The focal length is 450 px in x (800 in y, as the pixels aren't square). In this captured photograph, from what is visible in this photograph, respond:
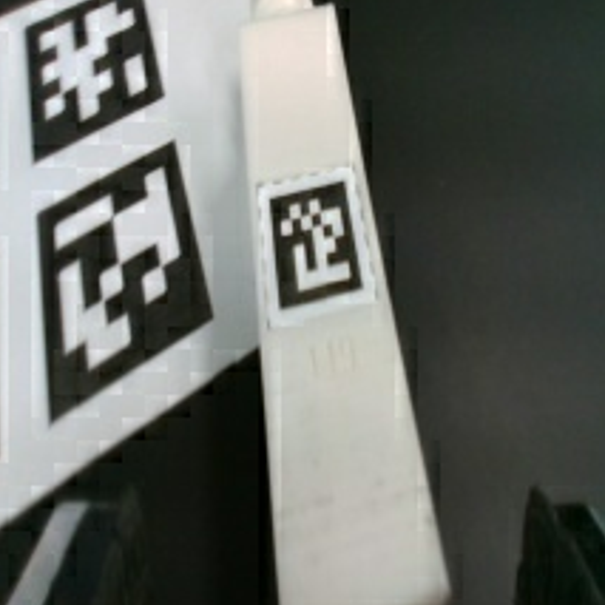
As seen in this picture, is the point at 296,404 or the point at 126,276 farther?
the point at 126,276

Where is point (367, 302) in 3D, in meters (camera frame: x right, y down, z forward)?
(0.015, 0.000, 0.102)

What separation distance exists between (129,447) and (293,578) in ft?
0.200

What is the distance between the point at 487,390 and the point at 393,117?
0.066m

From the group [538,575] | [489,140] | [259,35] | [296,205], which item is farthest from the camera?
[489,140]

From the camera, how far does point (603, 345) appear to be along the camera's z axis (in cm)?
12.9

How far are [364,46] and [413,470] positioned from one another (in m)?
0.115

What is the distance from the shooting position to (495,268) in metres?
0.139

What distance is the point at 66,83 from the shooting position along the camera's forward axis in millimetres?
172

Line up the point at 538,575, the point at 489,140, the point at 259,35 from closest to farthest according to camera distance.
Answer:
the point at 538,575
the point at 259,35
the point at 489,140

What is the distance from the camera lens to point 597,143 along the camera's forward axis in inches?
6.13

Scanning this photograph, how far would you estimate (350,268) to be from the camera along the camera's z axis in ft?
0.344

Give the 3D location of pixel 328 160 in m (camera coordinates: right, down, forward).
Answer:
(0.007, -0.021, 0.117)

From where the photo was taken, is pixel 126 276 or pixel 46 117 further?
pixel 46 117

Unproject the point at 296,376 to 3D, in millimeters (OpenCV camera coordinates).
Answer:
(-1, 9, 96)

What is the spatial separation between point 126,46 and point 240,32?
6.7 cm

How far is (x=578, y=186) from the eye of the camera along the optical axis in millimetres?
150

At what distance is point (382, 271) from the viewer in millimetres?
104

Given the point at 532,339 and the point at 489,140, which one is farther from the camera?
the point at 489,140

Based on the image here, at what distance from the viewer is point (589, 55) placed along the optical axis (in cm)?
17.1

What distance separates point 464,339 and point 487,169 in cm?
4.2

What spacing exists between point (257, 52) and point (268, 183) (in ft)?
0.100

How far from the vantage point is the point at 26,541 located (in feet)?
0.377
